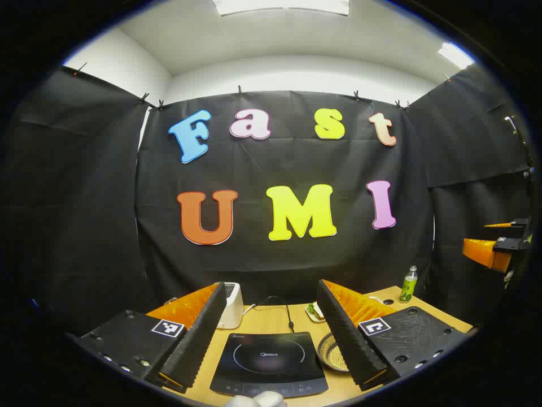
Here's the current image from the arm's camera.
| the point at (259, 272)/the green bottle at pixel (409, 284) farther from lens | The point at (259, 272) |
| direct distance the point at (309, 255)–the green bottle at pixel (409, 284) | 50.5 centimeters |
| depth of the point at (292, 219) | 85.1 centimeters |
| straight-line distance the point at (210, 207) to the point at (292, 219) | 40.0 centimeters |
| depth of the point at (309, 255) | 82.2 centimeters |
| the point at (259, 272) distance from the point at (147, 191) | 75.3 centimeters |
